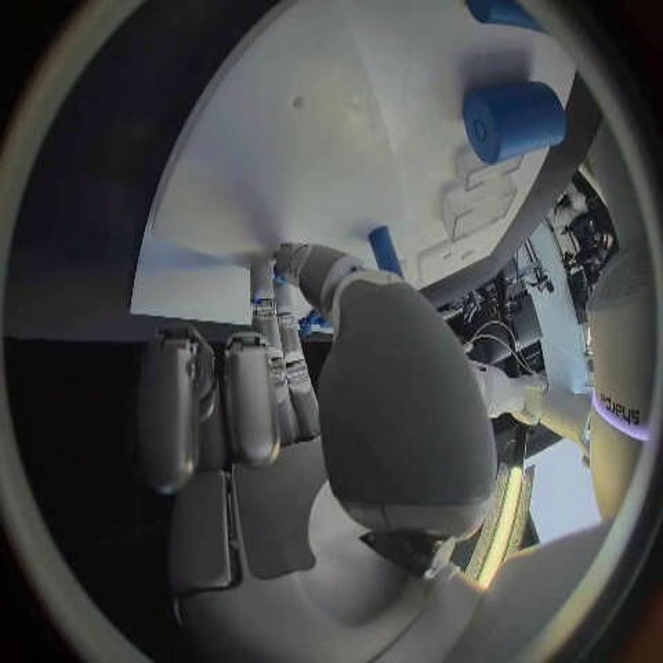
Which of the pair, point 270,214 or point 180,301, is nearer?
point 270,214

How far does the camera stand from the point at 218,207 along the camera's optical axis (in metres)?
0.086

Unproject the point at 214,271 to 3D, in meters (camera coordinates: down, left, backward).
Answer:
(-0.039, 0.092, -0.133)

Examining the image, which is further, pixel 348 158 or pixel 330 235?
pixel 330 235

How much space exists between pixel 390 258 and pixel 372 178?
0.047 metres

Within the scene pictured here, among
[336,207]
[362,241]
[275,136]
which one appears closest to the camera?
[275,136]

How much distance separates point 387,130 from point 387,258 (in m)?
0.070

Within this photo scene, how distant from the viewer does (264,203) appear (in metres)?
0.096

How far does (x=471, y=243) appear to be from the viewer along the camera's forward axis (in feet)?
0.679

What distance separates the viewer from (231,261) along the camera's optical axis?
130 millimetres

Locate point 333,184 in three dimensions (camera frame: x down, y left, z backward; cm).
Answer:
(-7.0, -0.4, -9.9)

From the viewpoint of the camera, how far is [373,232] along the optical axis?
0.138 m

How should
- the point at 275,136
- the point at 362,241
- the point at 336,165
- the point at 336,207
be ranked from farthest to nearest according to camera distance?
the point at 362,241
the point at 336,207
the point at 336,165
the point at 275,136

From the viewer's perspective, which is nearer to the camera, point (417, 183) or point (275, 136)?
point (275, 136)

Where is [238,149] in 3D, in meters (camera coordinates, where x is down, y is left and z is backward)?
(-0.066, 0.040, -0.064)

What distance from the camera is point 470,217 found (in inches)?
5.00

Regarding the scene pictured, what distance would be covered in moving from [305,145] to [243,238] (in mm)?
66

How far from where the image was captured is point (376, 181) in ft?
0.339

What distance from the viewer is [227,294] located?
17.3 cm

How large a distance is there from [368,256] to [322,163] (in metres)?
0.109

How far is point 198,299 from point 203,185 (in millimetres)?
119

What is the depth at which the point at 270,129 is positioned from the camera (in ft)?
0.200

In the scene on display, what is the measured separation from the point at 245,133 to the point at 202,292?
133 mm
